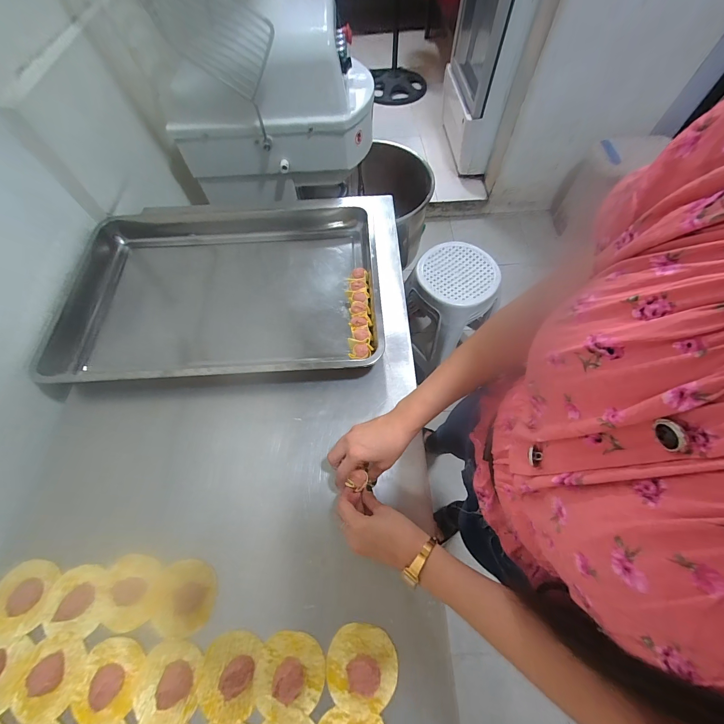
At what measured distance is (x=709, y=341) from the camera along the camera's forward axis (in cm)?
14.2

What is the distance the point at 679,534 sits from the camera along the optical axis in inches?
5.42

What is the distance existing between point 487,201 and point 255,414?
5.932 ft

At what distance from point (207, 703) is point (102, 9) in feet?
4.16

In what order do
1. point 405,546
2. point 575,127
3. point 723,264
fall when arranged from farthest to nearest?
point 575,127 → point 405,546 → point 723,264

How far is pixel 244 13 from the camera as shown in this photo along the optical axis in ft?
1.95

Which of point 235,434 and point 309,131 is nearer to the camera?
point 235,434

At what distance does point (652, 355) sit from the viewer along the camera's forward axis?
159 mm

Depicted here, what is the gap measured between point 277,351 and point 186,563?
13.26 inches

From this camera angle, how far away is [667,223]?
0.566ft

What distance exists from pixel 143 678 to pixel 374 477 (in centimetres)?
36.0

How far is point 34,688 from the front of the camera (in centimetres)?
36.1

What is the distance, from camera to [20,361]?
0.51 meters

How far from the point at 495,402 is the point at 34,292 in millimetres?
797

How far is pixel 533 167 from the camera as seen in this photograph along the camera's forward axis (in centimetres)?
156.5

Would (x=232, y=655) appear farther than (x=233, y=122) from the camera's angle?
No

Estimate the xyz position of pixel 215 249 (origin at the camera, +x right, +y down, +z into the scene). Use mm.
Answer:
(-325, -250, 690)

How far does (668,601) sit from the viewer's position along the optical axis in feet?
0.46

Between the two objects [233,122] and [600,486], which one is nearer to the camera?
[600,486]

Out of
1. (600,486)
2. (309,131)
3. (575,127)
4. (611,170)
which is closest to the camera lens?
(600,486)

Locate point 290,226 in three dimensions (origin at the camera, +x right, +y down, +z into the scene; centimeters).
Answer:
(-16.0, -30.1, 69.2)

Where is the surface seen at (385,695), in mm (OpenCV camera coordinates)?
(28, 384, 357)

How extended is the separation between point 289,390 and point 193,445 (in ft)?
0.56
